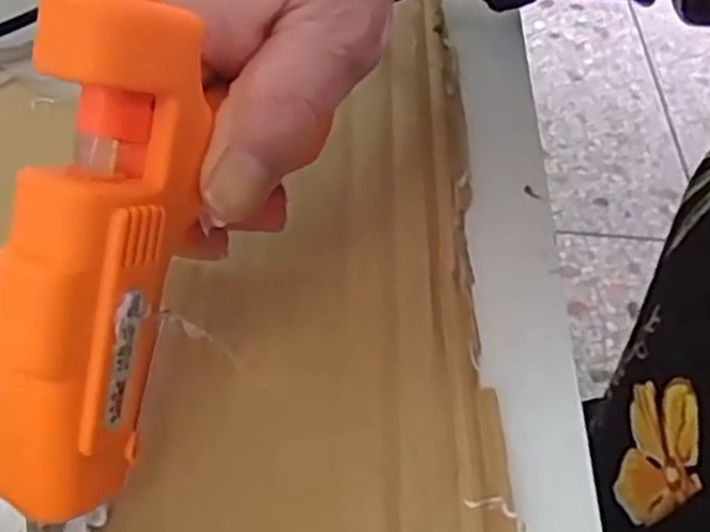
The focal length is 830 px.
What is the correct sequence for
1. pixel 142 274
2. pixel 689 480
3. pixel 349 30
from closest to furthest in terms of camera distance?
pixel 142 274 < pixel 349 30 < pixel 689 480

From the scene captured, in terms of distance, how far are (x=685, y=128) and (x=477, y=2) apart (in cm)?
142.6

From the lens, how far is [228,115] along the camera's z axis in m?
0.183

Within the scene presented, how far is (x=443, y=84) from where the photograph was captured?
0.335m

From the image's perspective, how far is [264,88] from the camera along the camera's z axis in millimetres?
183

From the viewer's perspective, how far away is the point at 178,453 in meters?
0.210

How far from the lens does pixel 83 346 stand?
16.0 centimetres

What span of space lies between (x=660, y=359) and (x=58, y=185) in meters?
0.187

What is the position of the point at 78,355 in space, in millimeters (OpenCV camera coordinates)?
(-55, 18, 160)

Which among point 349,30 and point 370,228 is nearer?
point 349,30

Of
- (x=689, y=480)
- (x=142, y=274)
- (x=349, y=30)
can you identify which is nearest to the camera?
(x=142, y=274)

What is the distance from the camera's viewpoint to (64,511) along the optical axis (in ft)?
0.565

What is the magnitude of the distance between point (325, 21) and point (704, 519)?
17.2 cm

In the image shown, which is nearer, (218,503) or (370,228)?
(218,503)

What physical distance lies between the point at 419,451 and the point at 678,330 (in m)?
0.085

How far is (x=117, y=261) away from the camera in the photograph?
160mm

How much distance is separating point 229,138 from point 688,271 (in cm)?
14.0

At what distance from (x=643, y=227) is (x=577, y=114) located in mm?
283

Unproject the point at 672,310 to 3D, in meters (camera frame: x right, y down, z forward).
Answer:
(0.091, 0.012, 0.257)

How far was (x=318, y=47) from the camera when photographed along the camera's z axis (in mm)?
191

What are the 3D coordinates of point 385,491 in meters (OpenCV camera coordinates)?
(0.007, 0.056, 0.215)

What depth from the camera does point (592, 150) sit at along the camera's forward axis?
1.572 m
